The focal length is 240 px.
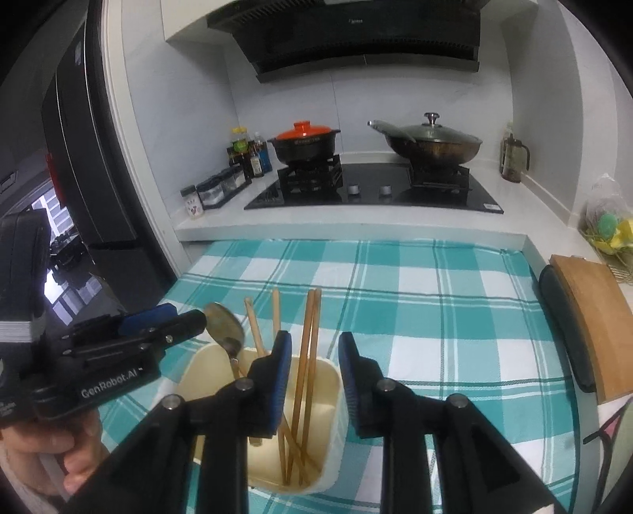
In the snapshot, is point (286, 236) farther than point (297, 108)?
No

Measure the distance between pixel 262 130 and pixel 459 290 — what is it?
1040 mm

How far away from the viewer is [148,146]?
555 millimetres

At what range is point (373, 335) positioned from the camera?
0.36 m

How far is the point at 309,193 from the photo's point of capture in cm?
70.2

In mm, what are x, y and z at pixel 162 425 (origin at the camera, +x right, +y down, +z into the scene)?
(-50, 51, 59)

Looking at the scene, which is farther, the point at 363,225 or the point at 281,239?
the point at 281,239

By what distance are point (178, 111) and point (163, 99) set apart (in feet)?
0.27

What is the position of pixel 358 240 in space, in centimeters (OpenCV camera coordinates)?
(10.7, -7.6, 55.6)

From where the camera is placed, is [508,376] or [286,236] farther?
[286,236]

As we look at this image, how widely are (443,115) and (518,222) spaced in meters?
0.58

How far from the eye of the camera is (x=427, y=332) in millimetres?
342

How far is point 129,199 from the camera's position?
59.7 centimetres

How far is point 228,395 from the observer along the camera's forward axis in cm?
7.8

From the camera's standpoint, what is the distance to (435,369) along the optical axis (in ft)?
0.95

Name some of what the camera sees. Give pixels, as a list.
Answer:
- holder [330,419]
- chopsticks [304,349]
- spoon [224,320]

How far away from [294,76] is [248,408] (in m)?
1.13

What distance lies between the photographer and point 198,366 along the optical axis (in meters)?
0.23
